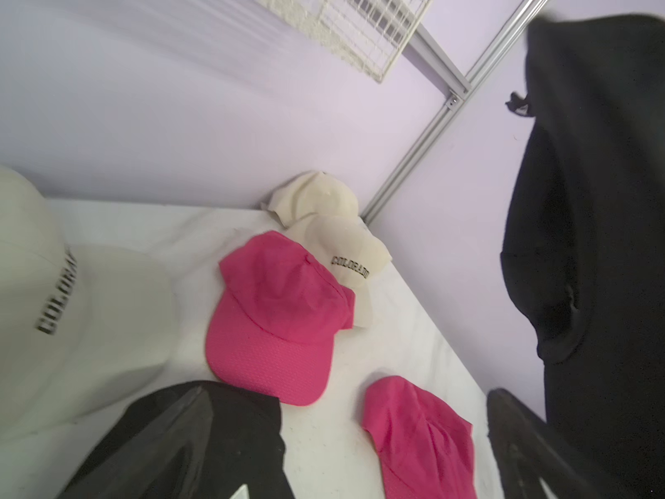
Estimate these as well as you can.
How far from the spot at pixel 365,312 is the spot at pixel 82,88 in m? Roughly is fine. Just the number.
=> 0.50
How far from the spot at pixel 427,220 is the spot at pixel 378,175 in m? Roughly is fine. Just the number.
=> 0.17
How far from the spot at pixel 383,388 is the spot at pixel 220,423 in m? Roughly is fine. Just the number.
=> 0.24
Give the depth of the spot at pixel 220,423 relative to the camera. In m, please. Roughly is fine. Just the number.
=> 0.24
